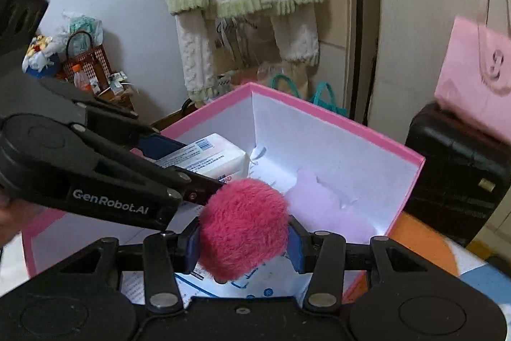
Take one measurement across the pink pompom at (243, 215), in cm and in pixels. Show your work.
Physical span ≈ 5.0 cm
Opposite edges: (243, 274), (244, 179)
Apparent span = sqrt((244 - 243)^2 + (274 - 179)^2) = 95 px
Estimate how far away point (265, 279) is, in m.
0.214
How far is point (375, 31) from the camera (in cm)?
93.2
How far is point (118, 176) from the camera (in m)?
0.105
